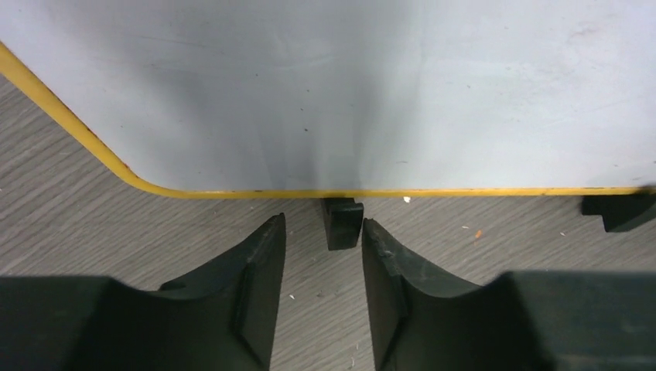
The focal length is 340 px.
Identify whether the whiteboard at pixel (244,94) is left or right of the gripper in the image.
left
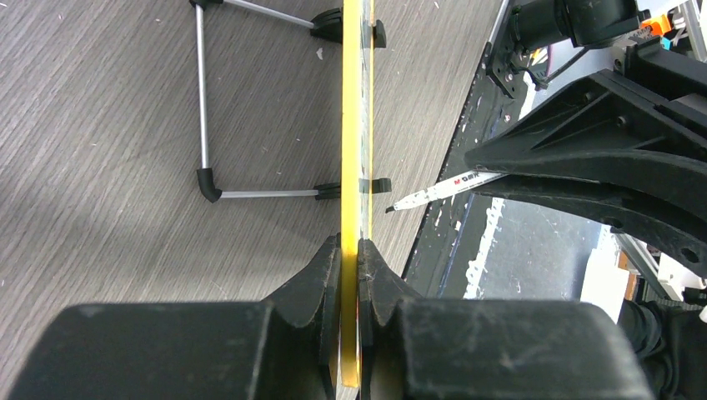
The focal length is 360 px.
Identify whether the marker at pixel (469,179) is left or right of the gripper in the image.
right
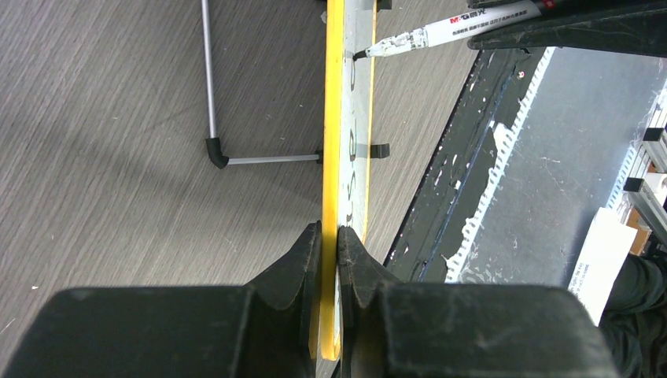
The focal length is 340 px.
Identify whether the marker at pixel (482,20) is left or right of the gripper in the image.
right
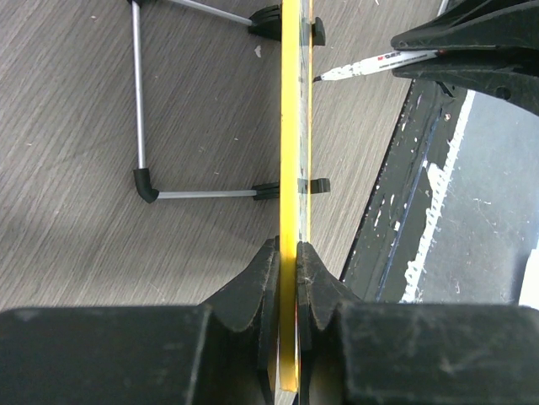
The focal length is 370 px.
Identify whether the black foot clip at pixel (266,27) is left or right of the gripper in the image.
left
